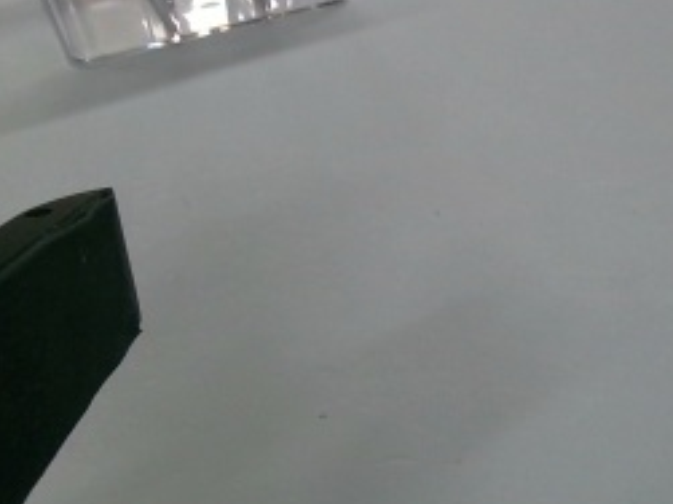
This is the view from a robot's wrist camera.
[INFO] depth reading for the spot at x=599, y=36 (metres): 0.28
[INFO] camera depth of the spot at x=248, y=449 (metres): 0.16
[INFO] farthest of the spot at x=666, y=226 and the spot at x=516, y=398: spot at x=666, y=226
[INFO] nearest to cam (the spot at x=296, y=446|the spot at x=130, y=199): spot at x=296, y=446
